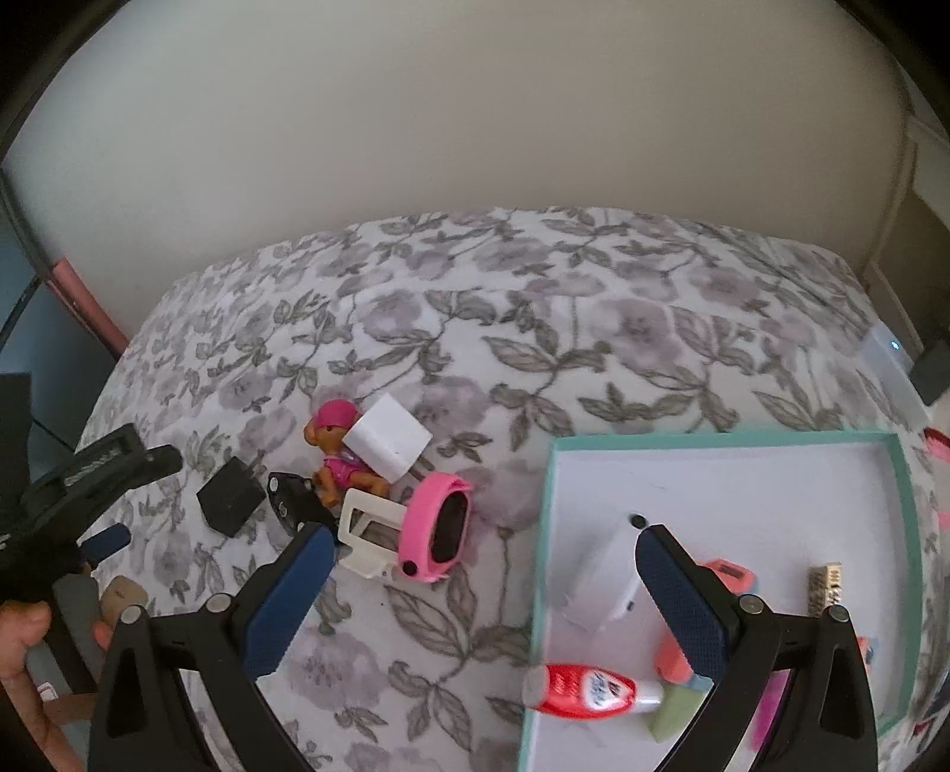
1. Tell me if the white cube would slide into a 0.03 m opening without touching the sides.
nope
2. Which one is farther, camera-wise: the white case or the black box? Reply in plain English.
In this photo, of the white case and the black box, the more distant one is the black box.
3. What distance is the toy car from the camera at? Reply in plain English.
The range from the camera to the toy car is 0.210 m.
4. Looking at this photo, is the red-and-white tube or the teal-rimmed tray farther from where the picture was taken? Reply in plain English.
Of the red-and-white tube and the teal-rimmed tray, the camera is farther from the teal-rimmed tray.
